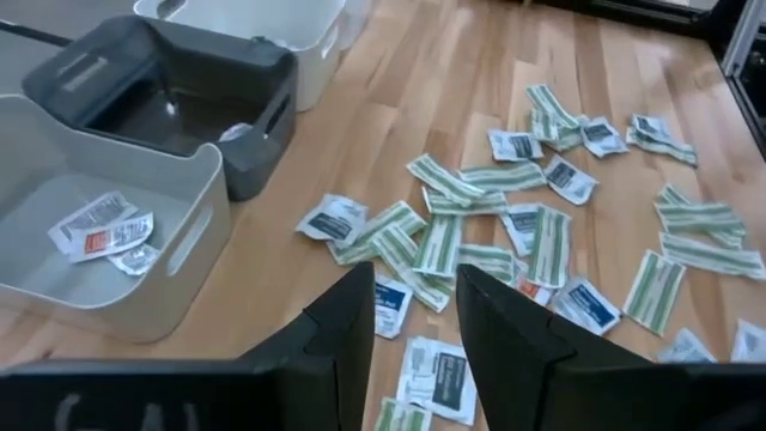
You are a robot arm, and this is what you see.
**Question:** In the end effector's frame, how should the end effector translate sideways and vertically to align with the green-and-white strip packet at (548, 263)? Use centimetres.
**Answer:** Move the gripper 13.5 centimeters to the right and 10.0 centimeters down.

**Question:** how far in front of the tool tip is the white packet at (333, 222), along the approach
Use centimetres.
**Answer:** About 22.7 centimeters, forward only.

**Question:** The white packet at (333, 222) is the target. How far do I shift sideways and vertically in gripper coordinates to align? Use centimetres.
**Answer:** In the end effector's frame, pointing the fingers straight at the white packet at (333, 222) calls for a shift of 5.7 centimeters to the left and 6.5 centimeters down.

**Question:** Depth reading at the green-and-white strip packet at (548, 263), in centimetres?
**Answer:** Around 34.5 centimeters.

